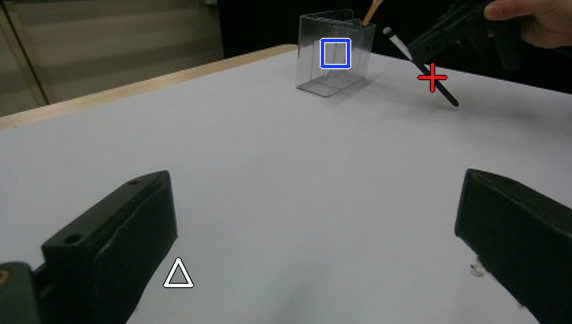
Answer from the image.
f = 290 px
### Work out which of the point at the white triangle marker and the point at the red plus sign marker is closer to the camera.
point at the white triangle marker

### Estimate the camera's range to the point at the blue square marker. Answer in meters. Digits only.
0.389

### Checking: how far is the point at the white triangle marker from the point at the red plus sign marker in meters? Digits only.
0.383

